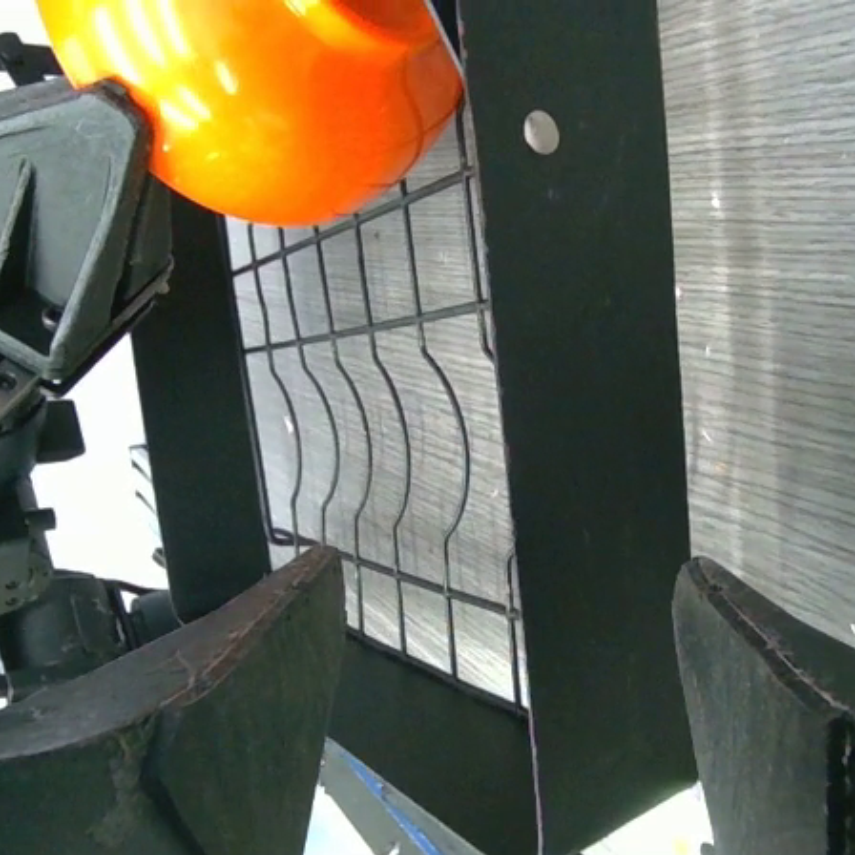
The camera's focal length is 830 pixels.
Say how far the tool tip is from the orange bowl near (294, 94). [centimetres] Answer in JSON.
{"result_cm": 12.1}

